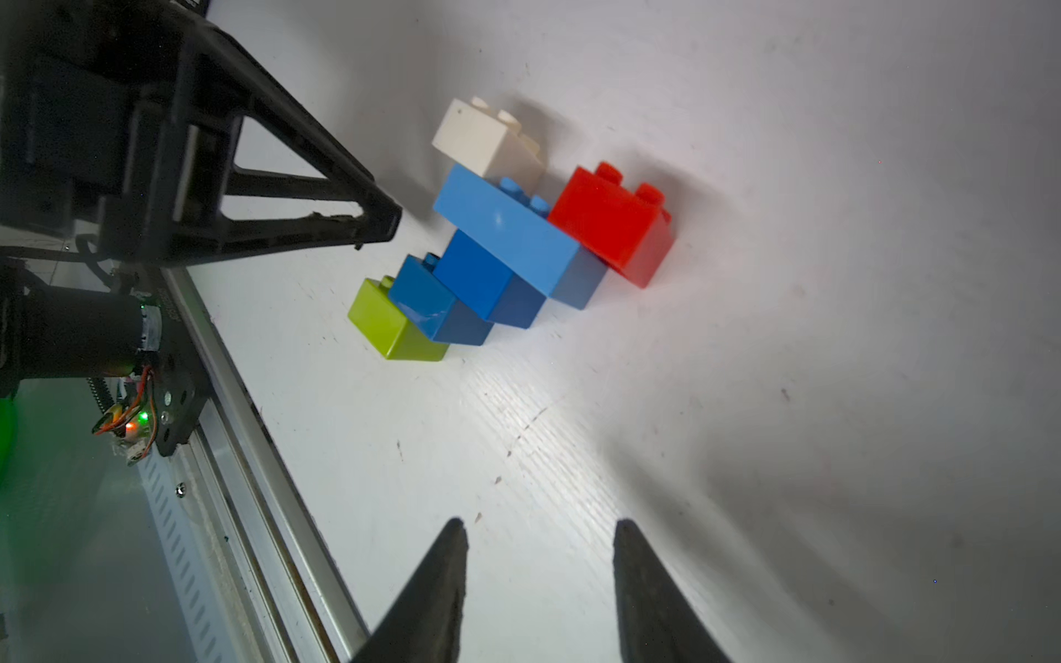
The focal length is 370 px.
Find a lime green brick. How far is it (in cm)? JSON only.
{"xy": [384, 325], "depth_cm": 15.5}
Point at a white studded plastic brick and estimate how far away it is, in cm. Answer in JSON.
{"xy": [481, 139], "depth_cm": 13.5}
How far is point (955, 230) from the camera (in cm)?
10.1
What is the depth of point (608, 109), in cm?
14.7
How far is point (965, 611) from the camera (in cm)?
9.5
